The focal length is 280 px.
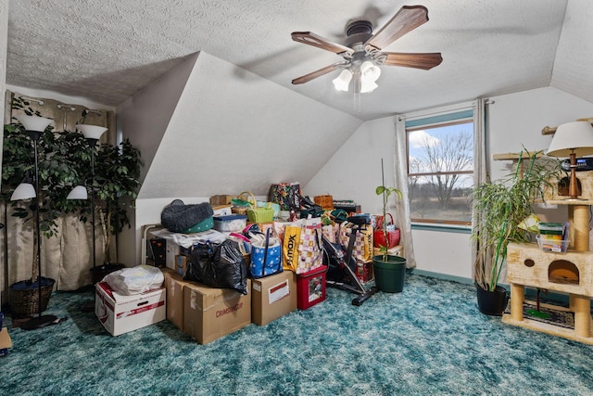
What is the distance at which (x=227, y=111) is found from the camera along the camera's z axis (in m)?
2.86

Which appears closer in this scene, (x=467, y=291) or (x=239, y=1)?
(x=239, y=1)

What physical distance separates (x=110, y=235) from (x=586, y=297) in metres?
4.60

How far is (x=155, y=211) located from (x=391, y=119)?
334 cm

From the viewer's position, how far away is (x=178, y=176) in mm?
3215

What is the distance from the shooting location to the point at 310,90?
3.08m

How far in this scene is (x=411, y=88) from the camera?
2.98 meters

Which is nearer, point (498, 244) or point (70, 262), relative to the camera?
point (498, 244)

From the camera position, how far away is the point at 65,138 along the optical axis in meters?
2.78

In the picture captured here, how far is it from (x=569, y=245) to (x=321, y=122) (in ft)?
9.26

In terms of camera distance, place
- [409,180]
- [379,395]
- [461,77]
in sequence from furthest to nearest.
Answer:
[409,180] → [461,77] → [379,395]

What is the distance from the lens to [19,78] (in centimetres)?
262

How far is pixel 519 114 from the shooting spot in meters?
3.13

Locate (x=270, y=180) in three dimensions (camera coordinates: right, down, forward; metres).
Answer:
(-0.40, -0.27, 4.26)

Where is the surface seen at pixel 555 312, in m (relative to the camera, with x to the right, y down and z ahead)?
(2.34, 1.04, 2.54)

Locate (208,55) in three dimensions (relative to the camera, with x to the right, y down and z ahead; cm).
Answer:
(-71, -114, 226)

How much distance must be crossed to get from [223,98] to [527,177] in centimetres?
280

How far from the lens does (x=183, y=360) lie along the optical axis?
1.92 m

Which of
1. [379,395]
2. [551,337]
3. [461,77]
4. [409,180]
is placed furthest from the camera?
[409,180]

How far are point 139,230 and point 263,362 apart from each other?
213cm

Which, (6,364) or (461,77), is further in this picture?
(461,77)

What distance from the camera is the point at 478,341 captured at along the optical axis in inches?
85.2

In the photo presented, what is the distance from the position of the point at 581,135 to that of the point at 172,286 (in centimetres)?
338
